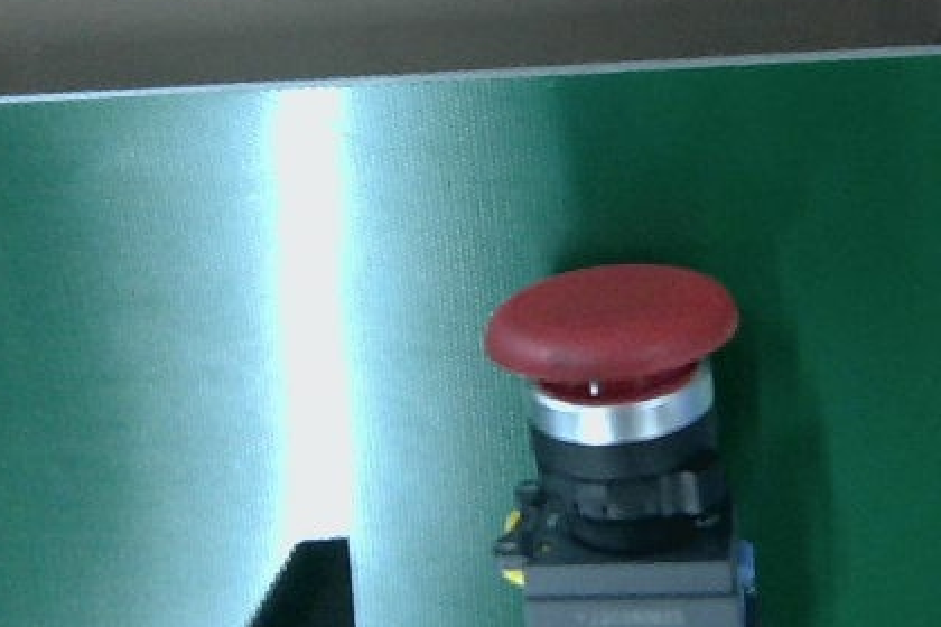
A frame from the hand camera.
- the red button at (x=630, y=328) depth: 15.8 cm
